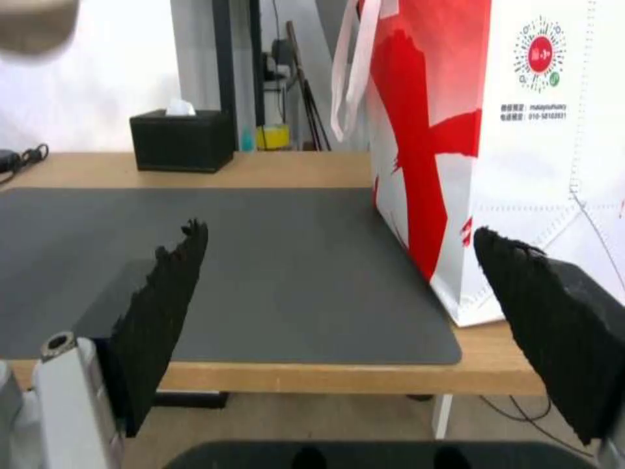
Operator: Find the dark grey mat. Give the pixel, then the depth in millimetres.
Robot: (x=260, y=260), 436 millimetres
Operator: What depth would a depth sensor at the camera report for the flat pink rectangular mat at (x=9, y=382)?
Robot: no flat pink rectangular mat in view
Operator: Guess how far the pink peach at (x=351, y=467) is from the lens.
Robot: not found
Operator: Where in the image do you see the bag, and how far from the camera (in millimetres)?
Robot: (x=521, y=142), 277 millimetres
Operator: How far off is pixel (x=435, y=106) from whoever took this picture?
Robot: 296 millimetres
